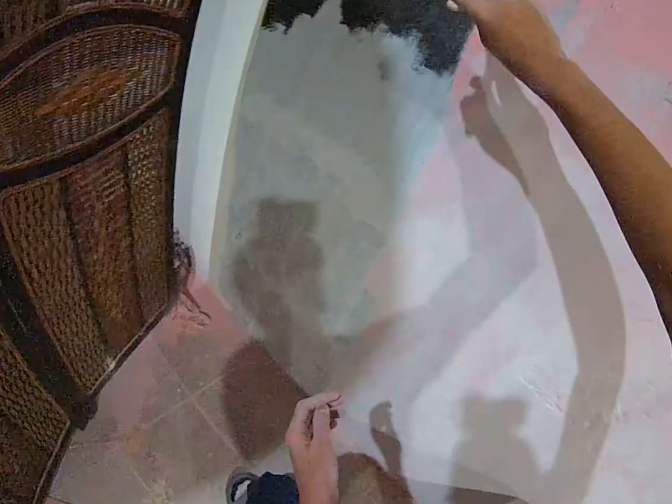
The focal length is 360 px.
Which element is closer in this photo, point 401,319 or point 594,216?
point 594,216

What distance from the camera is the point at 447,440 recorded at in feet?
2.572

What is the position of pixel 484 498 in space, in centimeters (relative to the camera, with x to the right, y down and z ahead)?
(39.4, 66.7, 76.1)

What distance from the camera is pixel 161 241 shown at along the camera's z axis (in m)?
0.924

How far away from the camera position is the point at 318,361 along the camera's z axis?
1020 mm

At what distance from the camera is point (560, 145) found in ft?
1.439

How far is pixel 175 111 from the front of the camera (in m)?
0.703

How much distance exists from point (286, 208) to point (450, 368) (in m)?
0.536

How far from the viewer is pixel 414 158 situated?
616 mm

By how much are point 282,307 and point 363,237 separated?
41.0 cm

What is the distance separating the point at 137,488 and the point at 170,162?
913 millimetres

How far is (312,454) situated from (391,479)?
79.1cm

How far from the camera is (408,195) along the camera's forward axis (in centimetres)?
64.6

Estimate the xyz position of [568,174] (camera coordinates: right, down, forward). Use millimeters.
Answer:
(331, -122, 442)

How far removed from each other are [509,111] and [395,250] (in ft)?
1.149

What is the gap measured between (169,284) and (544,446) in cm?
114.2

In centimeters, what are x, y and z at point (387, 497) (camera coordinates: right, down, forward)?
(14.9, 77.8, 96.2)

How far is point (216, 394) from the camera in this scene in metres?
1.090

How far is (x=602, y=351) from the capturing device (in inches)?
18.67
